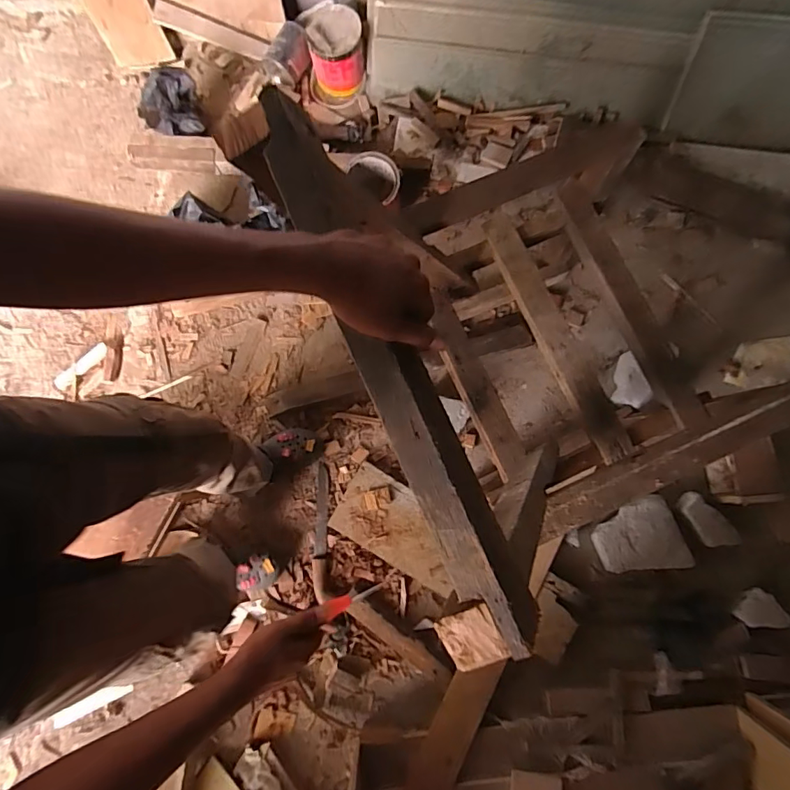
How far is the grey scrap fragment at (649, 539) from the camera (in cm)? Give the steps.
Edge pixels: (600, 563), (678, 526)
True span ≈ 21.6 cm
Apparent span = sqrt((678 - 600)^2 + (563 - 526)^2) = 86 px
Focal length ≈ 480 px
Depth = focal length * true span / apparent span = 480 * 21.6 / 86 = 120.6 cm
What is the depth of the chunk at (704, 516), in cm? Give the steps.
Edge pixels: (686, 492), (728, 547)
True span ≈ 17.4 cm
Apparent span = sqrt((728 - 686)^2 + (547 - 492)^2) = 69 px
Depth = focal length * true span / apparent span = 480 * 17.4 / 69 = 121.0 cm
